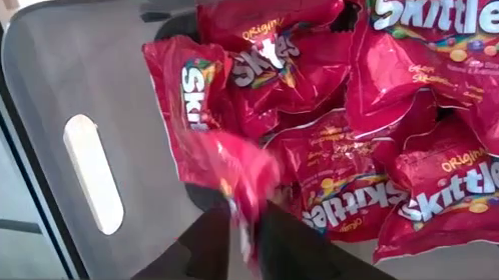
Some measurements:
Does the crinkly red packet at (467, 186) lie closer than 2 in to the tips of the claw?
no
